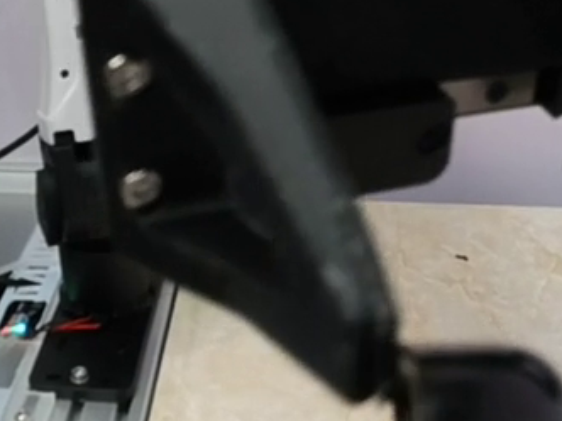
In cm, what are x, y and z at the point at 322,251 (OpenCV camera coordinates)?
(0.4, 0.4, 9.3)

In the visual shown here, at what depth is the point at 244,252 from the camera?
0.125 m

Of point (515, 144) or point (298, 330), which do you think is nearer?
point (298, 330)

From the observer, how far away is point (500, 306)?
0.639 meters

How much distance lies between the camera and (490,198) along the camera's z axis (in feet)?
2.685

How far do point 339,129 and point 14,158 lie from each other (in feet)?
2.256

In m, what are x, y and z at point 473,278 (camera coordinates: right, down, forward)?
(0.151, 0.053, 0.669)

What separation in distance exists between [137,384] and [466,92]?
429 millimetres

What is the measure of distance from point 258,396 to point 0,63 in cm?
41.2

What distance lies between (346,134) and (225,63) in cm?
6.0

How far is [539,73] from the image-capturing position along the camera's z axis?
177mm

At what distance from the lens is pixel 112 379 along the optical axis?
546mm

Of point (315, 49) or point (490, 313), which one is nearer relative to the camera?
point (315, 49)

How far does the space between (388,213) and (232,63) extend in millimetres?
655

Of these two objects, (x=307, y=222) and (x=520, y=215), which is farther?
(x=520, y=215)

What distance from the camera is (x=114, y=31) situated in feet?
0.415

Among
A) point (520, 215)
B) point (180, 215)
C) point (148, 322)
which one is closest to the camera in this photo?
point (180, 215)

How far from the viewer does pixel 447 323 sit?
620 mm

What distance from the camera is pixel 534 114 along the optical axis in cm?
77.4

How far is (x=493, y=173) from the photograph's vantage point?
0.805m

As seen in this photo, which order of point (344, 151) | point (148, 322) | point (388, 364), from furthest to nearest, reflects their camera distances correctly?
point (148, 322), point (344, 151), point (388, 364)

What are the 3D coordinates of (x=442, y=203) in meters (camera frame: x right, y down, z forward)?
(0.155, -0.006, 0.822)

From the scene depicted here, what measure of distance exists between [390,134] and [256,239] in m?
0.047
